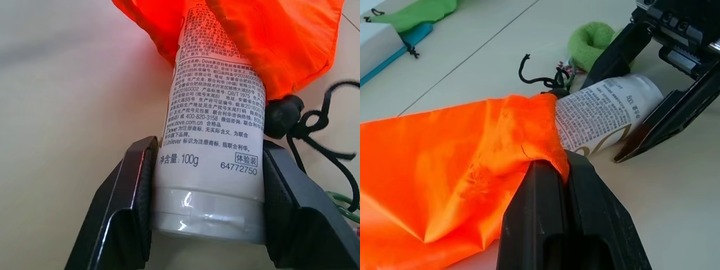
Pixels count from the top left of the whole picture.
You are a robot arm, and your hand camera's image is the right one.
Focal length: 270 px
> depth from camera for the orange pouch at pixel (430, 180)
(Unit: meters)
Around 0.151 m.
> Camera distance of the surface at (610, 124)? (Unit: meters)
Looks like 0.159 m.
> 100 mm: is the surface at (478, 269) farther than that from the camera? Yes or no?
Yes
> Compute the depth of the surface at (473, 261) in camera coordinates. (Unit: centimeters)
It's roughly 15.0 cm from the lens.
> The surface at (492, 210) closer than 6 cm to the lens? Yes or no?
No
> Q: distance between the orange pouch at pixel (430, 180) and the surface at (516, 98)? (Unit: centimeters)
Somewhere around 7.1 cm.
